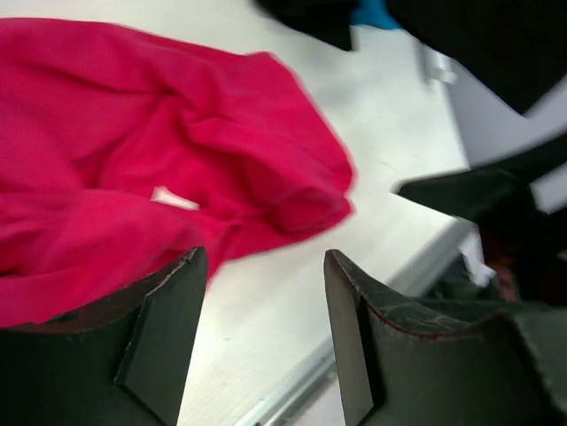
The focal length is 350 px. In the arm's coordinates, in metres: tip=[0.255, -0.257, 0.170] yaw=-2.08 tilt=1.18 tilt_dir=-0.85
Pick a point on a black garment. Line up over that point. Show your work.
Black garment: pixel (510, 42)
Going straight down, the gripper lands at: (145, 264)
Offset right in the picture ≈ 0.209 m
Offset up in the picture ≈ 0.176 m
Picture right, in the arm's axes = (cos(yaw), sin(yaw)) = (cos(-2.08), sin(-2.08)) = (-0.487, -0.873)
Picture up, in the arm's axes = (-sin(yaw), cos(yaw)) = (0.873, -0.487)
Move = offset right × picture right + offset up × picture up = 0.209 × (-0.487, -0.873) + 0.176 × (0.873, -0.487) = (0.052, -0.268) m
New position = tip + move = (0.255, -0.257) + (0.052, -0.268) = (0.307, -0.525) m
Distance to move = √(0.052² + (-0.268)²) = 0.273 m
Lined up to begin with (within 0.02 m)? 0.273 ≥ 0.02, so no
